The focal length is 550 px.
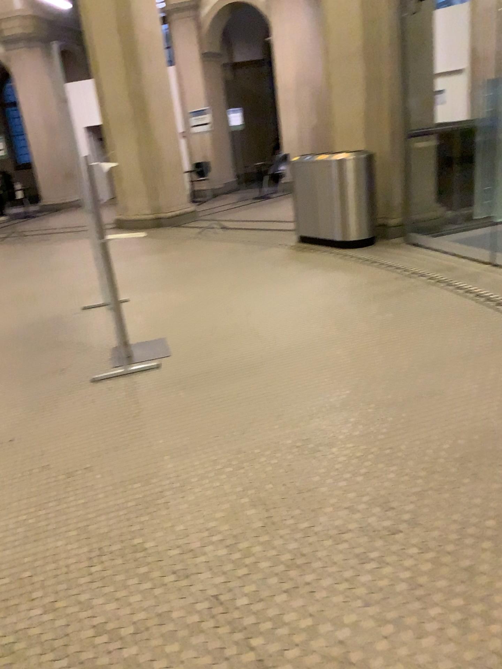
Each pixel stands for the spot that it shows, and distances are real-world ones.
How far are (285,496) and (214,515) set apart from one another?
0.29m

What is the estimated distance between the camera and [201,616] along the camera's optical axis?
1.70 m

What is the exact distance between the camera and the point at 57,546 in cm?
208

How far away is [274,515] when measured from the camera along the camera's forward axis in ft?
6.90

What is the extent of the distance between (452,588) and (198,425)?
58.0 inches

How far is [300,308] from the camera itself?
446 cm

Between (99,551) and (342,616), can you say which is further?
(99,551)

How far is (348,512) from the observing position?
207 cm

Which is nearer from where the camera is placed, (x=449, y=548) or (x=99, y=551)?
(x=449, y=548)

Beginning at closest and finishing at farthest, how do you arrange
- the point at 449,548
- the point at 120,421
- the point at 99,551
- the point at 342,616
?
the point at 342,616, the point at 449,548, the point at 99,551, the point at 120,421

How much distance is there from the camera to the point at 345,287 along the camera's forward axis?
4867 millimetres

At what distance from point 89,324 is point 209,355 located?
149cm

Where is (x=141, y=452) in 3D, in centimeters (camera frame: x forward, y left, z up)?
(265, 52, -60)

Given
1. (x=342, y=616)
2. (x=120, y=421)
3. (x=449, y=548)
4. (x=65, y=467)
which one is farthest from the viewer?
(x=120, y=421)

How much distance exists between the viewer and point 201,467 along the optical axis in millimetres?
2471

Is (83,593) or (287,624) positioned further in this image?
(83,593)

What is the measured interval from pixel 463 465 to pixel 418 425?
350 millimetres

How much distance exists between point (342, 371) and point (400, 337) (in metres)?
0.63

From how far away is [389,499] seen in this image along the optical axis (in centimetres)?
212

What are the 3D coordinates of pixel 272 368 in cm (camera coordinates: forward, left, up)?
(340, -14, -25)

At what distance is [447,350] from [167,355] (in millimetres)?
1812

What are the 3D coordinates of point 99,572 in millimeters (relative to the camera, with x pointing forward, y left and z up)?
(1921, 521, -849)

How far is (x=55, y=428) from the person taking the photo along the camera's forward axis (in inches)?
117
